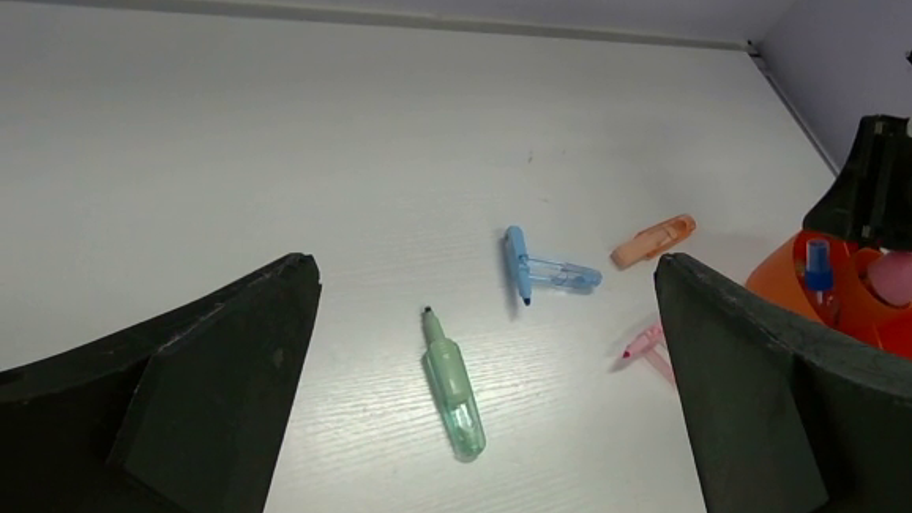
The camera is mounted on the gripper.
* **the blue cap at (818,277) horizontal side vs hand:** right
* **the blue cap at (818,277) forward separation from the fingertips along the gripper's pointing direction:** 18.7 centimeters
